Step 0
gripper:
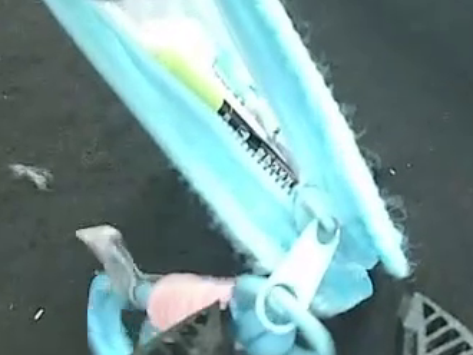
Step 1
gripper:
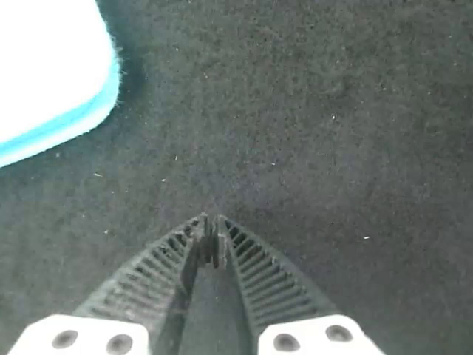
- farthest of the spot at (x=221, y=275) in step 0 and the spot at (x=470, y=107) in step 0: the spot at (x=470, y=107) in step 0
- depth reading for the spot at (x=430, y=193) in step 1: 14 centimetres
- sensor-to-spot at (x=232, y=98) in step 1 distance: 15 centimetres
